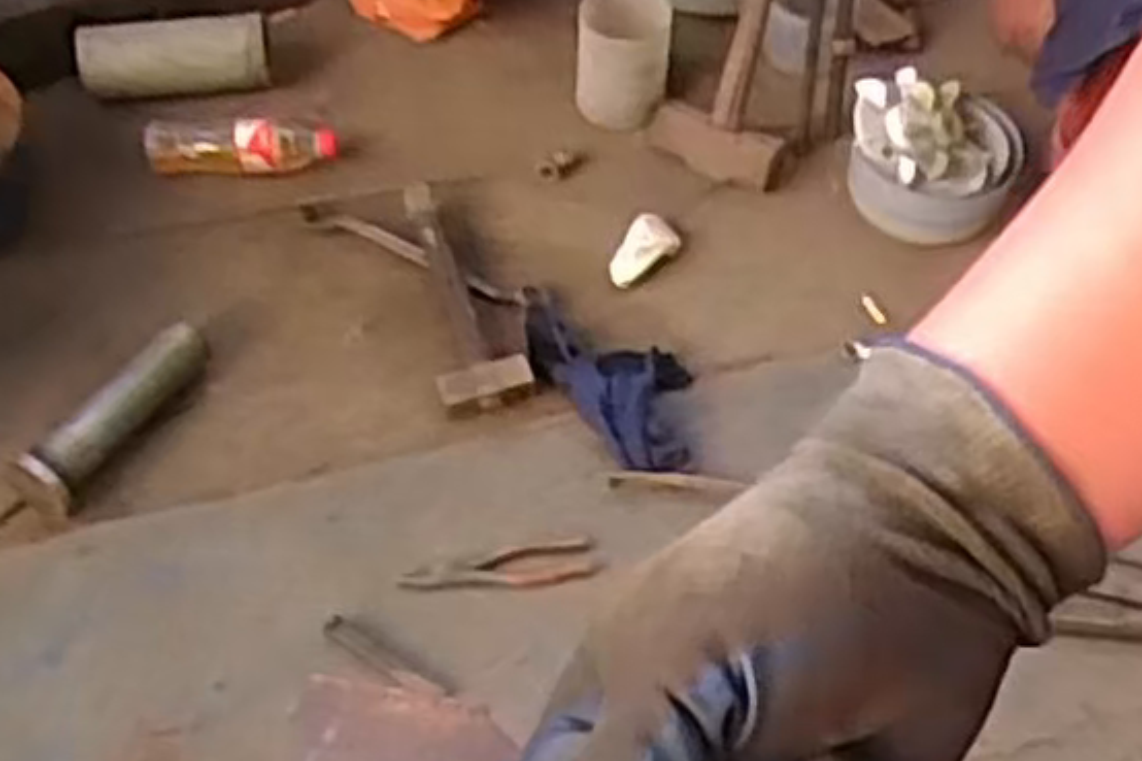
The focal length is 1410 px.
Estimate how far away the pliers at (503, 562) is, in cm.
138.6
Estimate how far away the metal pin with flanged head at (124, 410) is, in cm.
148.3
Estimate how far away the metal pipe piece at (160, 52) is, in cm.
171.6
